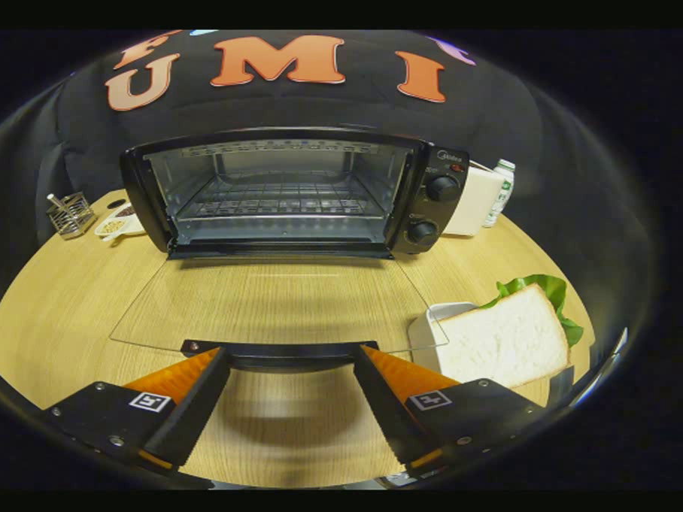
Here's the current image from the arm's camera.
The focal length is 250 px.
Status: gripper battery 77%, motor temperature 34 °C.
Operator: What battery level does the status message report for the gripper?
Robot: 77%
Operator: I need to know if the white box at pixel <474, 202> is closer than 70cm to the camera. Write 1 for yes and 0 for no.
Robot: 1
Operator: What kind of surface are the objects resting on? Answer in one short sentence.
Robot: They are resting on a light wood-look tabletop.
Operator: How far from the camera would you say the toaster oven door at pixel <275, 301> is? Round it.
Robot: 27cm.
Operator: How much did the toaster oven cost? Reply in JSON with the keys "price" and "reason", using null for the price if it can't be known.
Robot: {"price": null, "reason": "The photo does not show what the toaster oven cost."}
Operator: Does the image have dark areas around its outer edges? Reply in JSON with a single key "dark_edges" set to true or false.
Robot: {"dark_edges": true}
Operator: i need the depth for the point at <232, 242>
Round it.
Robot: 30cm.
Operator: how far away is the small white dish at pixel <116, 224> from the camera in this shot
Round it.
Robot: 37cm.
